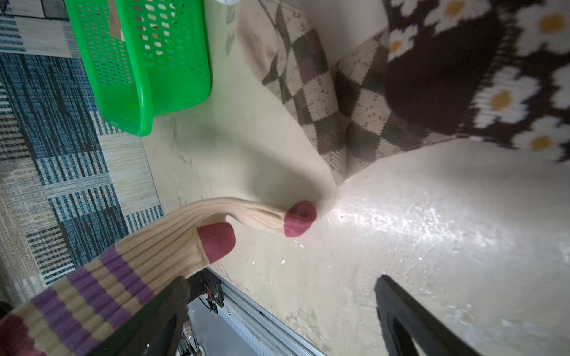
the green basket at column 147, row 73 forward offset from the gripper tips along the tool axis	5.8 in
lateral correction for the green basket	Left
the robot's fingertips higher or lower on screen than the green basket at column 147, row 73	Lower
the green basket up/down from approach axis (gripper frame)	3.3 in up
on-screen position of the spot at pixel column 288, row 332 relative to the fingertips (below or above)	Below
